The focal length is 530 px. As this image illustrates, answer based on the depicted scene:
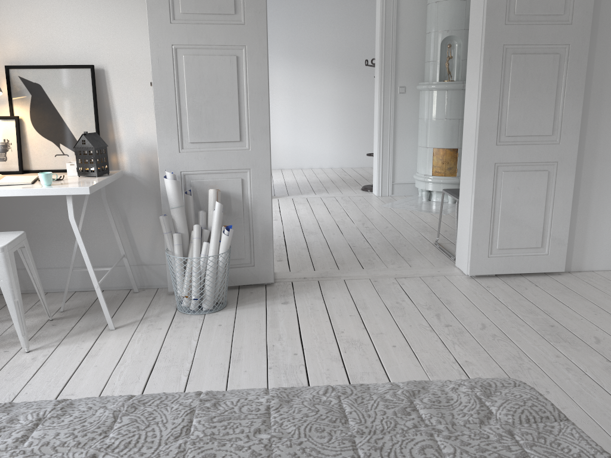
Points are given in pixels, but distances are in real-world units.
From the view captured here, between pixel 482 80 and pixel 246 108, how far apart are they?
145 cm

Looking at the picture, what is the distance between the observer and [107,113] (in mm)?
3171

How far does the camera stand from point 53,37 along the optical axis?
3049 mm

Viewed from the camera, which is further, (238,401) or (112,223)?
(112,223)

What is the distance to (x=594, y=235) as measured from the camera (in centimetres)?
361

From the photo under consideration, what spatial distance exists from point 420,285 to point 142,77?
2149 millimetres

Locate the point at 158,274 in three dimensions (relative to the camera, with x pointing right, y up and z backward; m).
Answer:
(-0.95, -0.30, -3.43)

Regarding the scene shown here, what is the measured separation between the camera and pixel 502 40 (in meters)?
3.19

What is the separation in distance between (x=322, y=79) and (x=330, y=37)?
686 millimetres

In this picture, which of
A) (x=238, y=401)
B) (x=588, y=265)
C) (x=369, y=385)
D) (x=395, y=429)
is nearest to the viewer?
(x=395, y=429)

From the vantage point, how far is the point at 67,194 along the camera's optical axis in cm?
260

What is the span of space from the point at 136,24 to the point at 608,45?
2893 millimetres

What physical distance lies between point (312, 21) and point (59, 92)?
20.7 ft

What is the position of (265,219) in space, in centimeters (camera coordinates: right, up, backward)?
(-25, 5, -334)

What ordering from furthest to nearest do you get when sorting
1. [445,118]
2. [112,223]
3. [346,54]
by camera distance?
1. [346,54]
2. [445,118]
3. [112,223]

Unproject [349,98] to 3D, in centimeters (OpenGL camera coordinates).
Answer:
(74, 218, -897)

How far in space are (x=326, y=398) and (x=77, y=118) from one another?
264 centimetres

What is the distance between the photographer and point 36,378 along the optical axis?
2329 millimetres

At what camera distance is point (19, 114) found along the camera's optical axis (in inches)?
121

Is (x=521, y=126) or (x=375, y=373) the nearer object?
(x=375, y=373)

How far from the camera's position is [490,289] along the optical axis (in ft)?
11.0

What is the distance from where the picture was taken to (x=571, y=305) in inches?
121

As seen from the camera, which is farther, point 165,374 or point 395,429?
point 165,374
